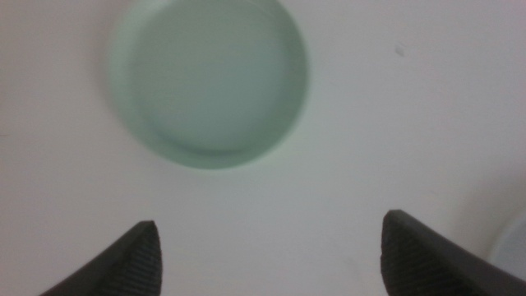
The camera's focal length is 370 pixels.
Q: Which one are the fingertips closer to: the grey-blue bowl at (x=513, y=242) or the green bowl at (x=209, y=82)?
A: The green bowl.
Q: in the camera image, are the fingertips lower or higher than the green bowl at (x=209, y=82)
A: Lower.
